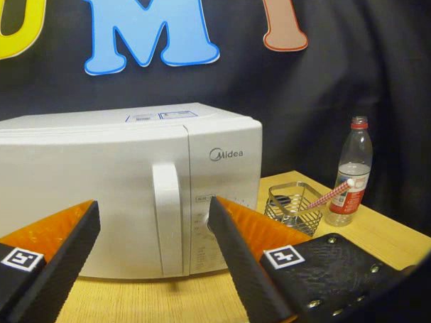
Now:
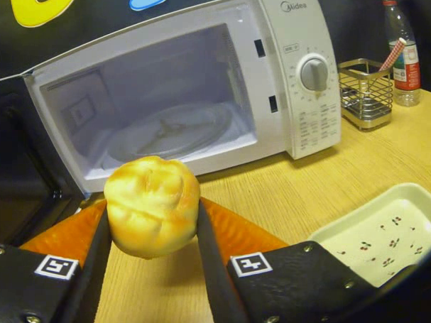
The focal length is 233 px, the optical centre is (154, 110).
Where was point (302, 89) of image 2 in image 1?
[206, 231]
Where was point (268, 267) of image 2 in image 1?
on the gripper
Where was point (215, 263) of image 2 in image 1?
on the gripper
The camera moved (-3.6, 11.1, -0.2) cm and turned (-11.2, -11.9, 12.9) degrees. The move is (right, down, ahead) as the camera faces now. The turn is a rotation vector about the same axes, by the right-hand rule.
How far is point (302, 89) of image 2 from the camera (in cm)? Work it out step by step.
In image 1: (206, 231)
Lens distortion: too large to triangulate
Depth ≈ 21.5 cm
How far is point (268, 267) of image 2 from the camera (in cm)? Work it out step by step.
In image 1: it moves with the camera, so can't triangulate
Depth ≈ 5.5 cm
